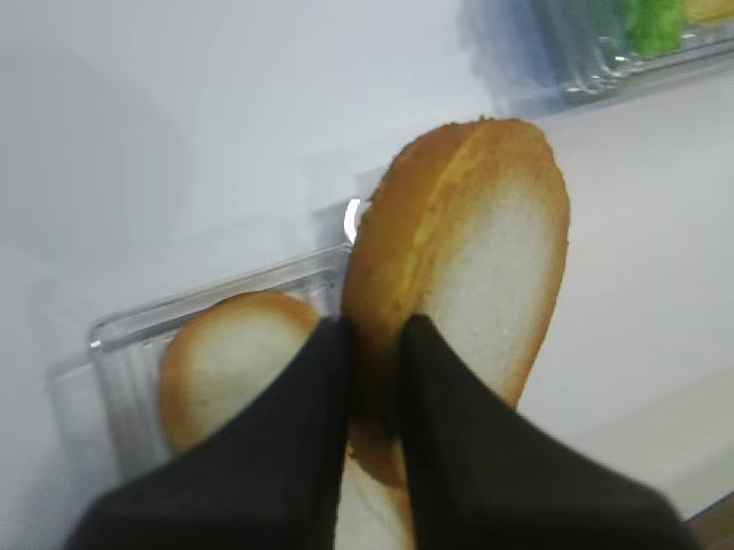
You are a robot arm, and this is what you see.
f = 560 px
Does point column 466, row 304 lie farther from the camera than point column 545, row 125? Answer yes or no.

No

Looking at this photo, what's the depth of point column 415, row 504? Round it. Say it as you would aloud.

Ten centimetres

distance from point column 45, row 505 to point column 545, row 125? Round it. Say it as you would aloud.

Thirty-six centimetres

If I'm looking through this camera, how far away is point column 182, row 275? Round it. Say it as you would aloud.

Thirty-one centimetres

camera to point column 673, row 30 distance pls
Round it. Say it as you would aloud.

Thirty-six centimetres

